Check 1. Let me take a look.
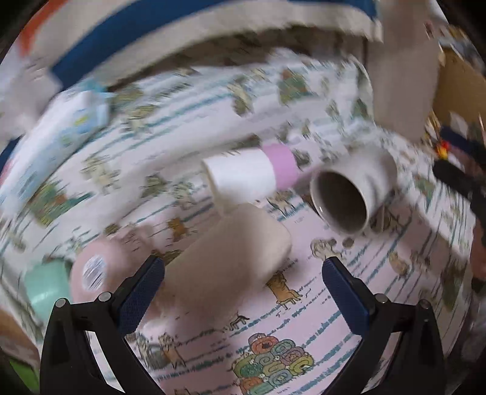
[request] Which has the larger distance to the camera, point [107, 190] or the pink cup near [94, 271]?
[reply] Point [107, 190]
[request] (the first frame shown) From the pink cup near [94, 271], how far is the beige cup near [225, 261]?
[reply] Roughly 11.4 centimetres
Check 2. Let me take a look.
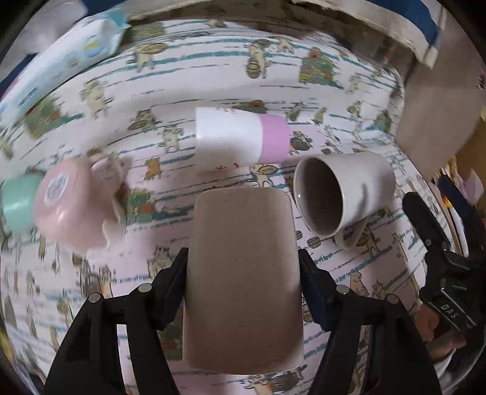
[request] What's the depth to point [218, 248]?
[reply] Roughly 9.1 centimetres
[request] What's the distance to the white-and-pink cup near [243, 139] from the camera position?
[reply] Roughly 18.7 centimetres
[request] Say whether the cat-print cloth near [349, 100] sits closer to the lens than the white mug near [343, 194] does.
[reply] No
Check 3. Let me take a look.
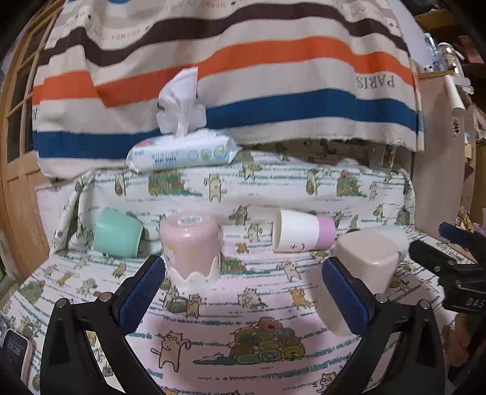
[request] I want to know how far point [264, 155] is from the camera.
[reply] Roughly 44.6 centimetres
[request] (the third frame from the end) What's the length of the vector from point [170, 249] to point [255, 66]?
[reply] Roughly 29.2 centimetres
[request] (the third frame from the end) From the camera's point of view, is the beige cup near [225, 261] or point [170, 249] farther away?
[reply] Point [170, 249]
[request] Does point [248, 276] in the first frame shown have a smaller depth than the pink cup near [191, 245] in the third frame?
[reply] Yes
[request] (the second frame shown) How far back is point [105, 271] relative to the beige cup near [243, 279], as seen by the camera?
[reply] Roughly 7.3 centimetres
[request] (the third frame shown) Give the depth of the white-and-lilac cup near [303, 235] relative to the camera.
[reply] Roughly 30.1 centimetres
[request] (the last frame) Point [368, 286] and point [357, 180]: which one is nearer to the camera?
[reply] Point [368, 286]
